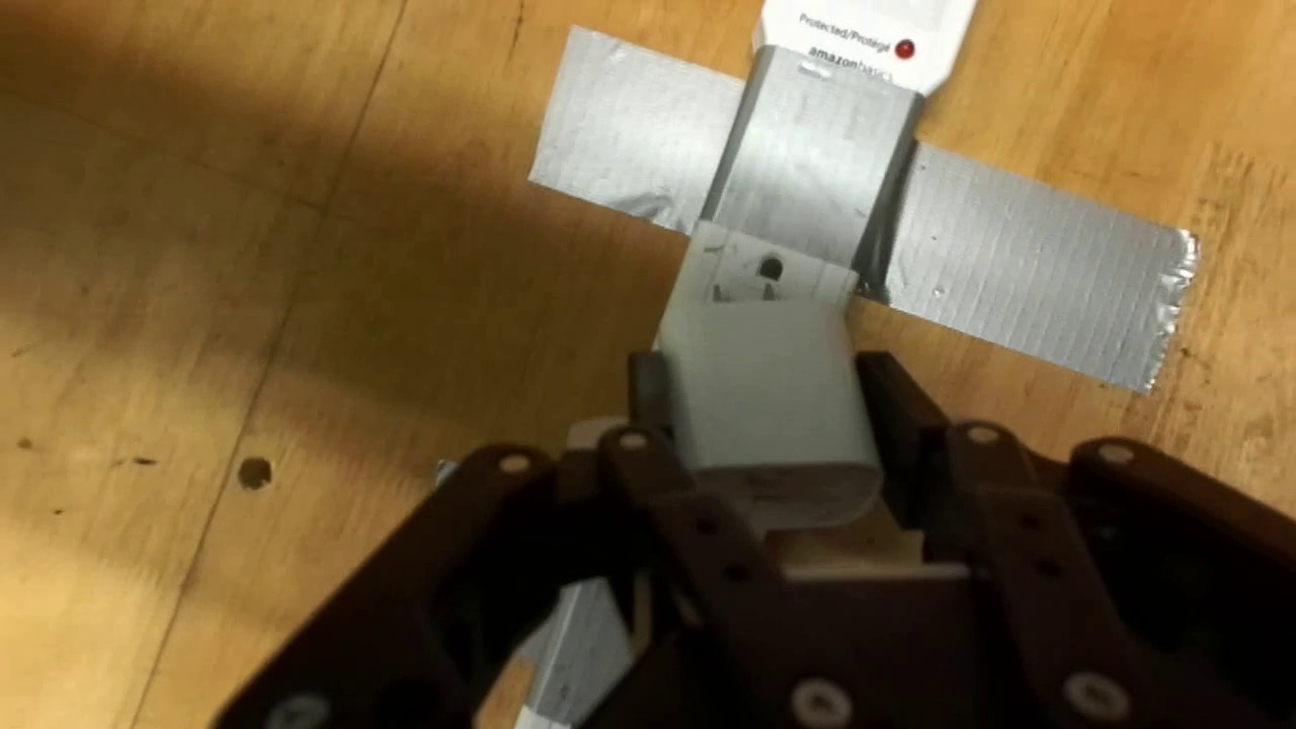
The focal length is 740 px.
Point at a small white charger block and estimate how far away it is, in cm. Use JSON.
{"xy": [770, 386], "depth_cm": 15.6}
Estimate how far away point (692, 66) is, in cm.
21.7
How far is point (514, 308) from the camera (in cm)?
21.9
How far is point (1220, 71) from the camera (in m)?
0.212
